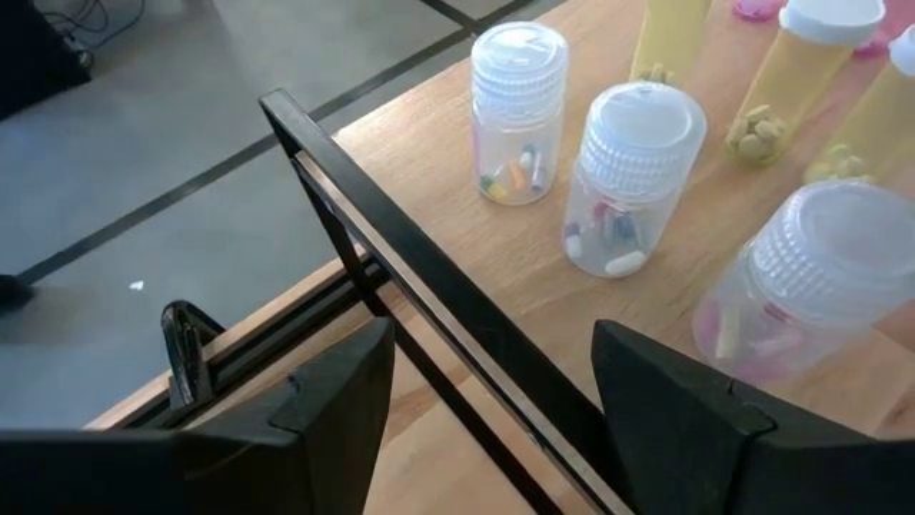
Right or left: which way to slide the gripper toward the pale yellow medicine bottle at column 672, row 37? right
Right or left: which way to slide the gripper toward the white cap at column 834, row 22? right
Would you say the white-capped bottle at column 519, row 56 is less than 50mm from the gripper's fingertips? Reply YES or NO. NO
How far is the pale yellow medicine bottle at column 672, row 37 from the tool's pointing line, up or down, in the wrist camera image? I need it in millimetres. up by 77mm
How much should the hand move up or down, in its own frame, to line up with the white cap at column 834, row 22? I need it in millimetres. up by 77mm
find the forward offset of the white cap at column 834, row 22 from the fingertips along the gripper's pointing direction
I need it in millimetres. 64mm
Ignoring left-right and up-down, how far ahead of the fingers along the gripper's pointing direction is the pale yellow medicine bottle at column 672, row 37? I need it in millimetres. 112mm
